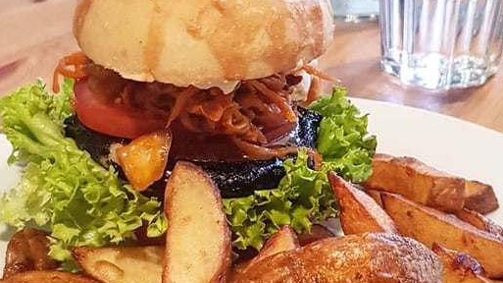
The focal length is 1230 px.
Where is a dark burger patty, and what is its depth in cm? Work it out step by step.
Pixel: (216, 170)
Edges: (67, 135), (316, 146)
Size in pixels = √((316 − 67)² + (146 − 135)²) = 249 px
True size ≈ 9.8 cm
Depth = focal length × true size ÷ size in pixels = 1230 × 9.8 ÷ 249 = 48.4 cm
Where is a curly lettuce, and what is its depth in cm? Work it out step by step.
Pixel: (129, 210)
Edges: (3, 196), (365, 178)
Size in pixels = √((365 − 3)² + (196 − 178)²) = 362 px
True size ≈ 14.3 cm
Depth = focal length × true size ÷ size in pixels = 1230 × 14.3 ÷ 362 = 48.6 cm
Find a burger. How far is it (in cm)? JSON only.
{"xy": [187, 99], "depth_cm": 48.0}
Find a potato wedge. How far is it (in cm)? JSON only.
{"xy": [338, 282], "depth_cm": 39.4}
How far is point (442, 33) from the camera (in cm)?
64.9
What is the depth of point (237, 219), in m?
0.47
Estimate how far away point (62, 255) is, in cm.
47.4
